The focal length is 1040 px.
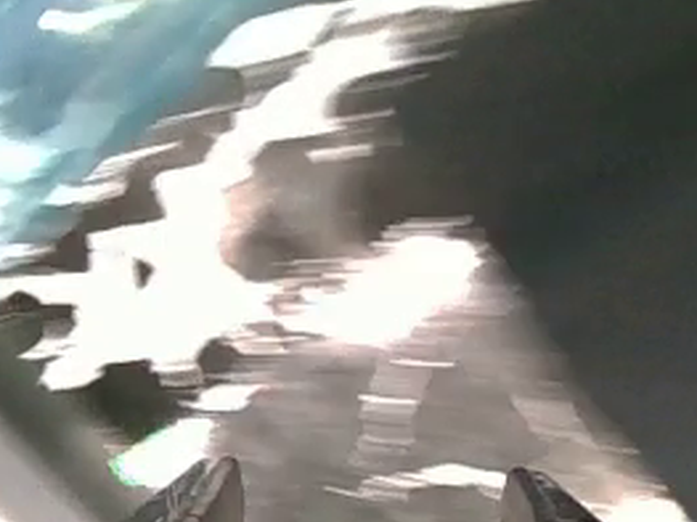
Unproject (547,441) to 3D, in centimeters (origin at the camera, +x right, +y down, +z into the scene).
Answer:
(3.7, 3.4, 19.0)

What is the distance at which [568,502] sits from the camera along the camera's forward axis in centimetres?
12.9

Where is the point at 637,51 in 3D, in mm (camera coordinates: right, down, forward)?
(44, -32, 160)

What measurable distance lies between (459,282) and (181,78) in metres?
0.059

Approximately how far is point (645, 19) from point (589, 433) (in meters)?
0.074

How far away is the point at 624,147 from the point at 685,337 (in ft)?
0.117

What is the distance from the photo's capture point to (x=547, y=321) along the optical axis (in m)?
0.181

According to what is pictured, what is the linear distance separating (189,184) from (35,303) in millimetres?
44

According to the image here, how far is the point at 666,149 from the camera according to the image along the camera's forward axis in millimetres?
164

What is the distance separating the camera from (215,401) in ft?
0.673

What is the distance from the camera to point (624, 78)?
0.531 ft

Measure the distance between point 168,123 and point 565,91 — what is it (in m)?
0.068

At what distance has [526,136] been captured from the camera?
0.555 ft

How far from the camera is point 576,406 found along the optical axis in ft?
0.610

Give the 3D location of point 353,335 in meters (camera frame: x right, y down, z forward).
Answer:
(0.001, 0.014, 0.191)

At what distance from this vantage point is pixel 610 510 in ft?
0.633

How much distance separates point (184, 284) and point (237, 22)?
0.050 meters

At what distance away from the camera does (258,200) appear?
0.185 meters
